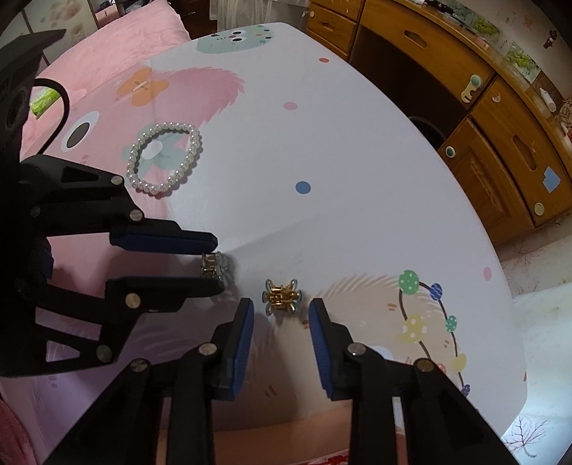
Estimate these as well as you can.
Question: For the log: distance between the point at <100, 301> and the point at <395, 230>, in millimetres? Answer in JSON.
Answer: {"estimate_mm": 182}

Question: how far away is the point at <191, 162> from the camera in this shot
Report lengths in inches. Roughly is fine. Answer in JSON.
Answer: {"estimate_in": 6}

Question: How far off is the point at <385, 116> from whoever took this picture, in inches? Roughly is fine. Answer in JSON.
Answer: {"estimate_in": 8}

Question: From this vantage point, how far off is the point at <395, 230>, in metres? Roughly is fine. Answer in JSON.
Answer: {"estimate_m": 0.16}

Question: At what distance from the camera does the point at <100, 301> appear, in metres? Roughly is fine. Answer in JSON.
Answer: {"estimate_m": 0.07}

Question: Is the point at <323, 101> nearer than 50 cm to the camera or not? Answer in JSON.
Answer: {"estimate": true}

